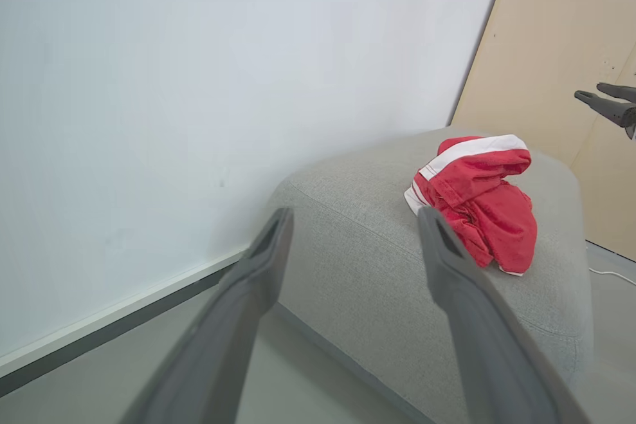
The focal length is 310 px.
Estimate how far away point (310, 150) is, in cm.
77.2
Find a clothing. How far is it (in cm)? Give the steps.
Position in the image: (481, 198)
Edges: (437, 152), (536, 232)
Size in the image = √((536 - 437)² + (232 - 152)²) = 127 px
Actual size ≈ 17.9 cm
Distance from the camera = focal length · actual size / size in the image = 310 · 17.9 / 127 = 43.7 cm
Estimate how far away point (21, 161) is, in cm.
33.4
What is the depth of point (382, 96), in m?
0.94
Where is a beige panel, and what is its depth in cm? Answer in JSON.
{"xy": [584, 38], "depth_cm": 115.7}
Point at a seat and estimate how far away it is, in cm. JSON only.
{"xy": [358, 244], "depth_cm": 46.7}
